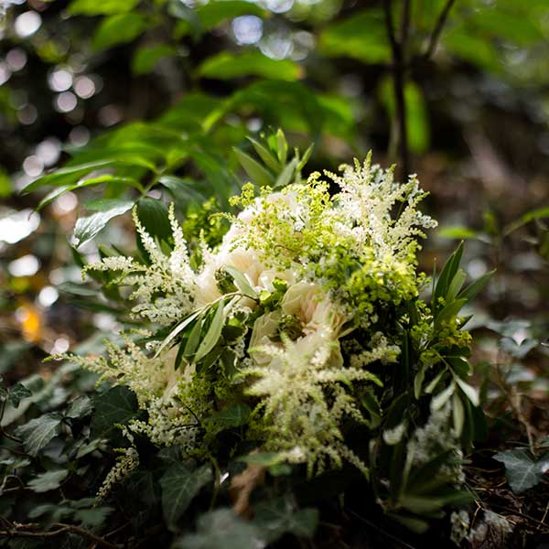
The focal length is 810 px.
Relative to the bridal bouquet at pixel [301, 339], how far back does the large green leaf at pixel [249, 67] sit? 52.0 cm
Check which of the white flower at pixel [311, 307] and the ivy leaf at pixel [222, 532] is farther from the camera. The white flower
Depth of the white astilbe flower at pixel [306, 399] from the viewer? 63.3 cm
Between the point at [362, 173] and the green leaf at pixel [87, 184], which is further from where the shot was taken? The green leaf at pixel [87, 184]
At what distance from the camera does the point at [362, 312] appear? 63.6 cm
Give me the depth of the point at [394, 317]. 66.9 cm
